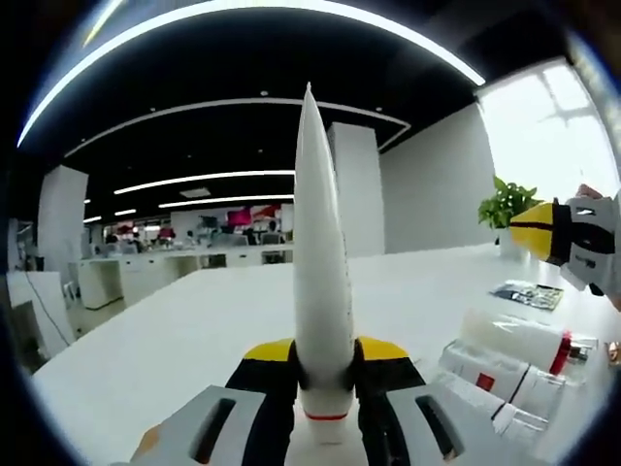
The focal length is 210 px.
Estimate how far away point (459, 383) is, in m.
0.099
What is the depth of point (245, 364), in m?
0.074
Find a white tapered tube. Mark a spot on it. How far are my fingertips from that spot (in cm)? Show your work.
Where the fingertips would meet: at (316, 325), depth ≈ 12.4 cm
White tapered tube: at (324, 324), depth ≈ 8.2 cm
Ahead = object depth − fingertip depth = 8.2 − 12.4 = -4.2 cm
Right of the fingertips ≈ 0.4 cm
Down from the fingertips ≈ -1.7 cm
Straight-line distance = √(ahead² + right² + down²) = √((-4.2)² + 0.4² + (-1.7)²) = 4.5 cm
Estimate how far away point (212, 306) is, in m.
0.358
